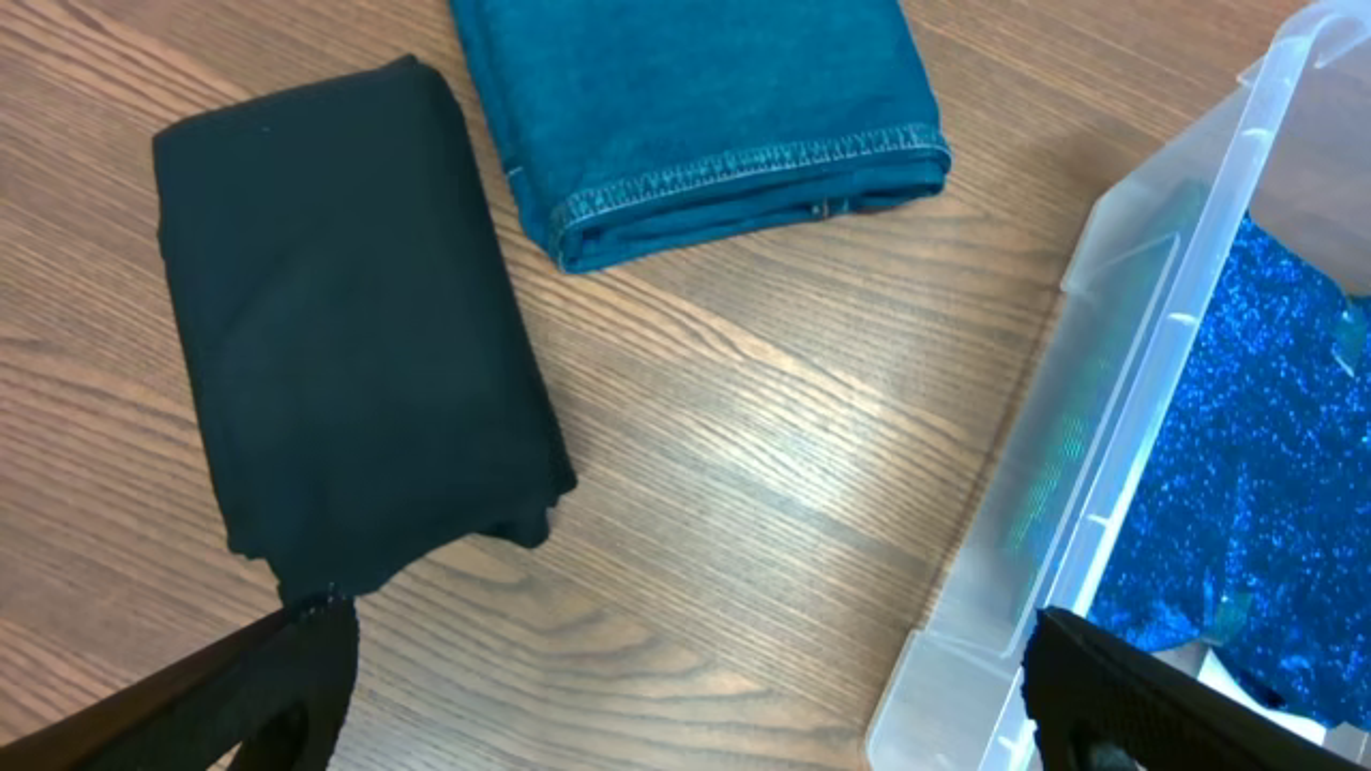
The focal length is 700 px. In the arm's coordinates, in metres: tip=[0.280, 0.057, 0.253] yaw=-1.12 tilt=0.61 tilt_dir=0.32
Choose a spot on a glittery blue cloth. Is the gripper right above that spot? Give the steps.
Glittery blue cloth: pixel (1239, 564)
Going straight down, the gripper lands at: (638, 528)
Offset right in the image ≈ 0.315 m
Offset up in the image ≈ -0.016 m
Image right, in the arm's axes = (cos(yaw), sin(yaw)) = (cos(-1.12), sin(-1.12)) = (0.436, -0.900)
Image up, in the arm's axes = (-sin(yaw), cos(yaw)) = (0.900, 0.436)
Move = offset right · image right + offset up · image up = 0.315 · (0.436, -0.900) + (-0.016) · (0.900, 0.436) = (0.123, -0.290) m
Goal = tip + move = (0.280, 0.057) + (0.123, -0.290) = (0.403, -0.233) m
Distance to move = √(0.123² + (-0.290)²) = 0.315 m
Lined up (within 0.02 m)? 0.315 ≥ 0.02, so no
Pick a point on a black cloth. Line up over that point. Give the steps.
Black cloth: pixel (373, 407)
Going straight down, the gripper lands at: (638, 528)
Offset right in the image ≈ -0.119 m
Offset up in the image ≈ 0.053 m
Image right, in the arm's axes = (cos(yaw), sin(yaw)) = (cos(-1.12), sin(-1.12)) = (0.436, -0.900)
Image up, in the arm's axes = (-sin(yaw), cos(yaw)) = (0.900, 0.436)
Move = offset right · image right + offset up · image up = -0.119 · (0.436, -0.900) + 0.053 · (0.900, 0.436) = (-0.004, 0.130) m
Goal = tip + move = (0.280, 0.057) + (-0.004, 0.130) = (0.276, 0.187) m
Distance to move = √((-0.004)² + 0.130²) = 0.130 m
Lined up before the move (within 0.02 m)? 0.130 ≥ 0.02, so no
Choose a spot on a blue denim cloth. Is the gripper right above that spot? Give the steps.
Blue denim cloth: pixel (701, 118)
Going straight down, the gripper lands at: (638, 528)
Offset right in the image ≈ 0.024 m
Offset up in the image ≈ 0.189 m
Image right, in the arm's axes = (cos(yaw), sin(yaw)) = (cos(-1.12), sin(-1.12)) = (0.436, -0.900)
Image up, in the arm's axes = (-sin(yaw), cos(yaw)) = (0.900, 0.436)
Move = offset right · image right + offset up · image up = 0.024 · (0.436, -0.900) + 0.189 · (0.900, 0.436) = (0.181, 0.061) m
Goal = tip + move = (0.280, 0.057) + (0.181, 0.061) = (0.461, 0.118) m
Distance to move = √(0.181² + 0.061²) = 0.191 m
Lined up (within 0.02 m)? 0.191 ≥ 0.02, so no
